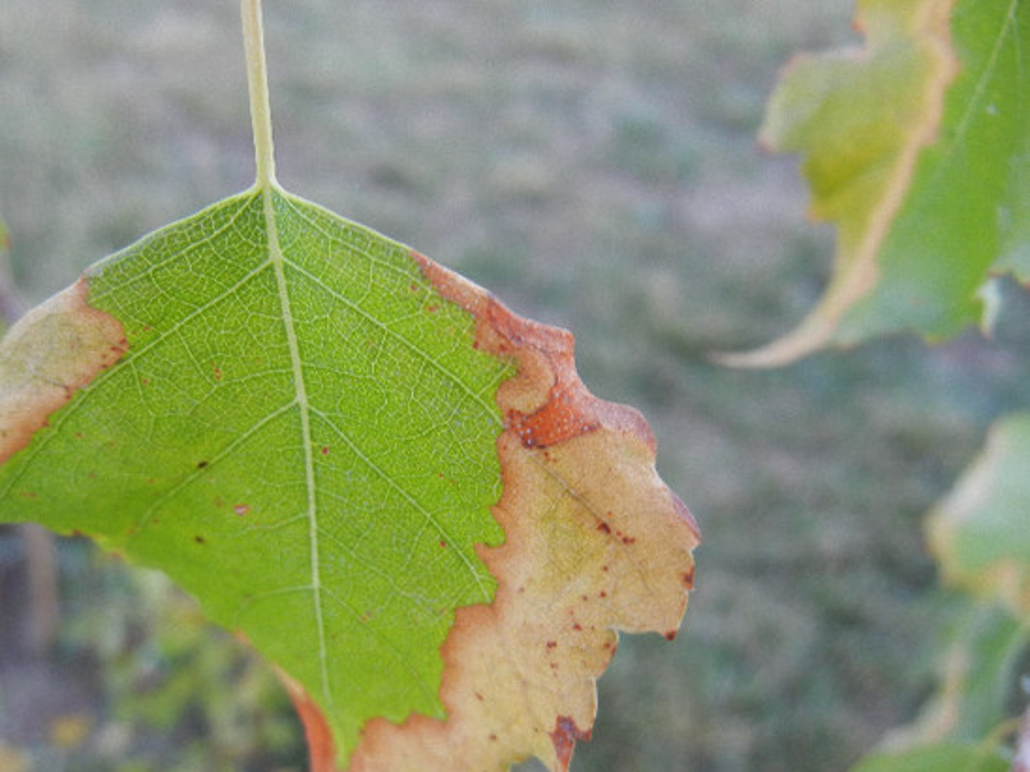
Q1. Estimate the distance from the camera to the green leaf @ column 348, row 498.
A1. 9.6 cm

